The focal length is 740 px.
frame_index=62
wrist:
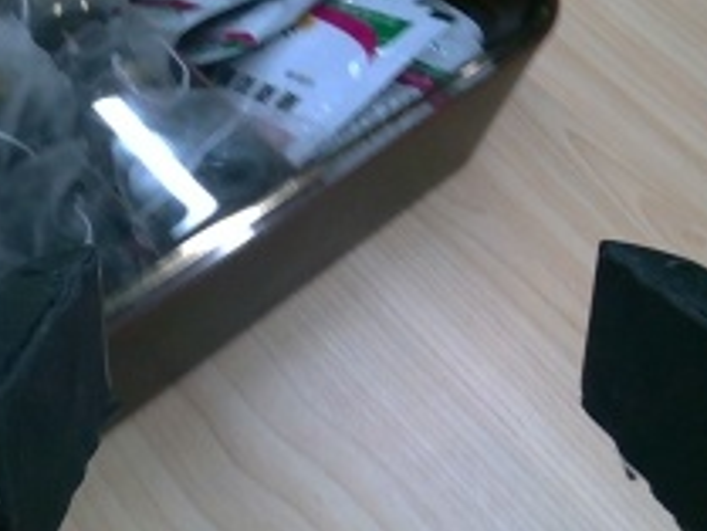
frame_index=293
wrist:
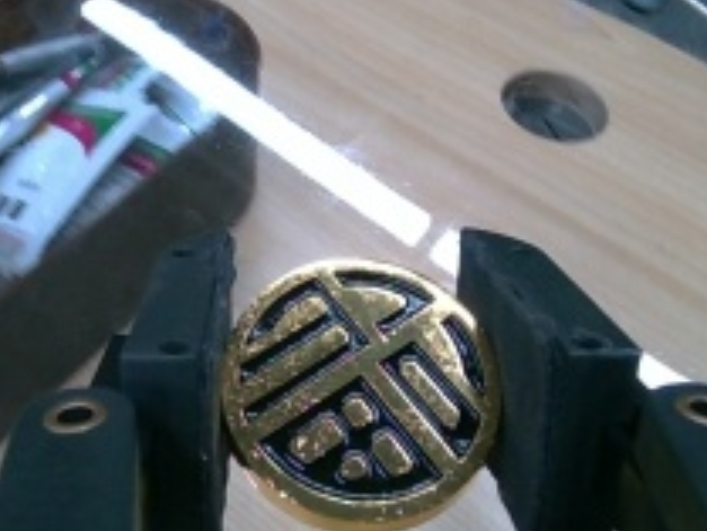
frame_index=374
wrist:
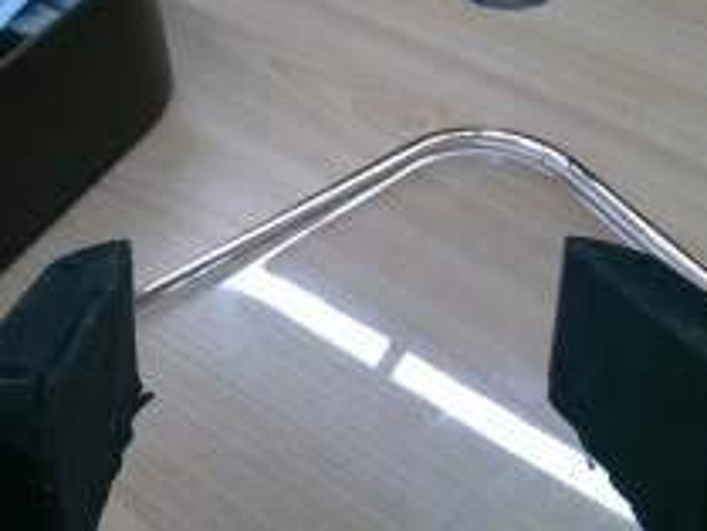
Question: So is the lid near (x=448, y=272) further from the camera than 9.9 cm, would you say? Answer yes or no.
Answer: Yes

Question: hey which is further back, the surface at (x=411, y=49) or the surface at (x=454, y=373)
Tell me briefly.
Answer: The surface at (x=411, y=49) is more distant.

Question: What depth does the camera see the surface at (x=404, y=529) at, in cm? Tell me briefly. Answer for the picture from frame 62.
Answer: 20.7 cm, roughly.

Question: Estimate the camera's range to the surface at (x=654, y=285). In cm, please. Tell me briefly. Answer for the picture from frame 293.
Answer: I'd estimate 29.5 cm.

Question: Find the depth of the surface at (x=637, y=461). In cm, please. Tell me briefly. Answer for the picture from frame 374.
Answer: The surface at (x=637, y=461) sits about 8.7 cm away.

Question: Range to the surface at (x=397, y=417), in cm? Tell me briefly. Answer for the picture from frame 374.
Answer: About 20.1 cm from the camera.

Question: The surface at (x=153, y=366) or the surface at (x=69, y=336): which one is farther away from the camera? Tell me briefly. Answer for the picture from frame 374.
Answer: I think the surface at (x=153, y=366).

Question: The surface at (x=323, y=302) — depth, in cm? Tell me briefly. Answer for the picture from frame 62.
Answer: Estimated at 23.5 cm.

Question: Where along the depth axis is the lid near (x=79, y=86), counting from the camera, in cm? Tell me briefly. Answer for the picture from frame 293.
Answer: The depth is 26.4 cm.

